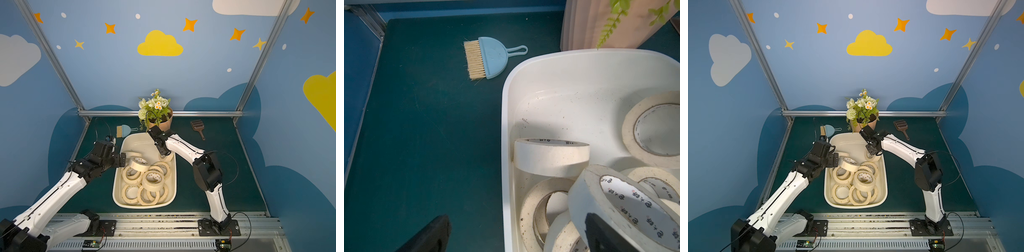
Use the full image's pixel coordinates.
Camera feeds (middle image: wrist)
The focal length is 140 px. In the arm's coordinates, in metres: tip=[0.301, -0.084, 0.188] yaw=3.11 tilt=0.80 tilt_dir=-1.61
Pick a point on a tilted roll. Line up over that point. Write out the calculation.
Tilted roll: at (591, 196)
Going straight down, the gripper lands at: (518, 194)
Error right in the image ≈ 0.065 m
Error up in the image ≈ 0.006 m
Image right, in the arm's axes = (cos(yaw), sin(yaw)) = (cos(3.11), sin(3.11)) = (-1.000, 0.032)
Image up, in the arm's axes = (-sin(yaw), cos(yaw)) = (-0.032, -1.000)
Move = error right * image right + error up * image up = 0.065 * (-1.000, 0.032) + 0.006 * (-0.032, -1.000) = (-0.065, -0.004) m
Goal = tip + move = (0.301, -0.084) + (-0.065, -0.004) = (0.236, -0.088) m
Length of the move = sqrt((-0.065)^2 + (-0.004)^2) = 0.065 m
Lined up before the move (within 0.02 m)? 0.065 >= 0.02, so no
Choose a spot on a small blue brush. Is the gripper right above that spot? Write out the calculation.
Small blue brush: at (486, 57)
Going straight down, the gripper lands at: (518, 194)
Error right in the image ≈ -0.076 m
Error up in the image ≈ 0.291 m
Image right, in the arm's axes = (cos(yaw), sin(yaw)) = (cos(3.11), sin(3.11)) = (-1.000, 0.032)
Image up, in the arm's axes = (-sin(yaw), cos(yaw)) = (-0.032, -1.000)
Move = error right * image right + error up * image up = -0.076 * (-1.000, 0.032) + 0.291 * (-0.032, -1.000) = (0.067, -0.293) m
Goal = tip + move = (0.301, -0.084) + (0.067, -0.293) = (0.368, -0.377) m
Length of the move = sqrt(0.067^2 + (-0.293)^2) = 0.301 m
Lined up (within 0.02 m)? 0.301 >= 0.02, so no
